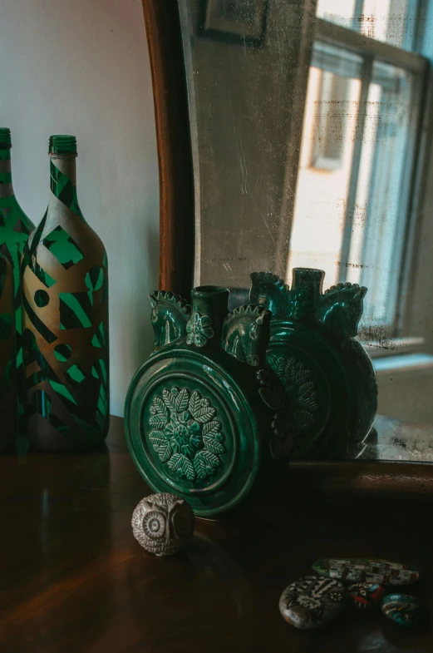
In this image, which is closer: the decorated pebble seen at (366, 571) or the green glass bottle seen at (65, 318)? Answer in JSON.
=> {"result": "decorated pebble"}
gripper aperture needed for the green glass bottle seen at (65, 318) (centimetres)? Answer in JSON.
=> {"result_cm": 8.5}
Next: overall length of the green glass bottle seen at (65, 318). Report lengths in centimetres. Answer in JSON.
=> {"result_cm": 32.4}
Quick question, how long is the decorated pebble seen at (366, 571) (centimetres)? Answer in JSON.
=> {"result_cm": 8.6}
Kindly provide the distance between the decorated pebble seen at (366, 571) and the green glass bottle seen at (65, 318). Report lengths in centimetres. Answer in JSON.
=> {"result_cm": 42.7}
